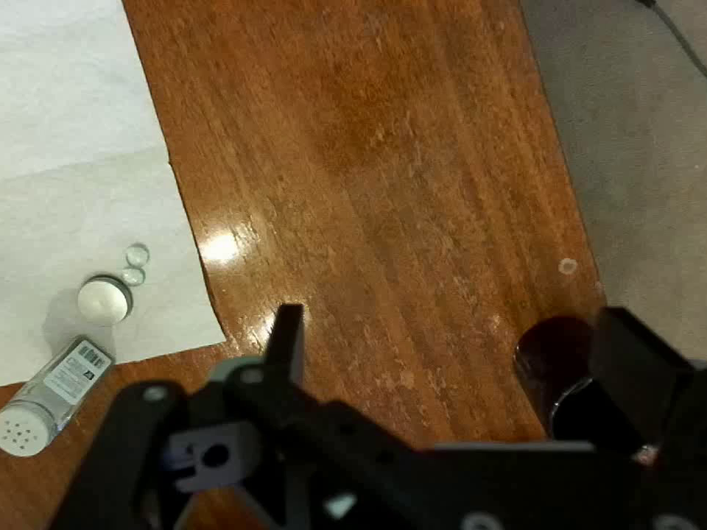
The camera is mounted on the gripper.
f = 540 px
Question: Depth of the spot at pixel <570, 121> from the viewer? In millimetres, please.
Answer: 1164 millimetres.

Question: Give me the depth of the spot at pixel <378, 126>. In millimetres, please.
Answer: 419 millimetres.

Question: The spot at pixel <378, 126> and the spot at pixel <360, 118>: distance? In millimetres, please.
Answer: 15 millimetres.

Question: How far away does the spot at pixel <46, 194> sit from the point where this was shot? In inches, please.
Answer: 16.9 inches.

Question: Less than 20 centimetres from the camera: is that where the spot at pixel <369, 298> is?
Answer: No.

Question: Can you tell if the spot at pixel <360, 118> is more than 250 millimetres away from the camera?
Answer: Yes.

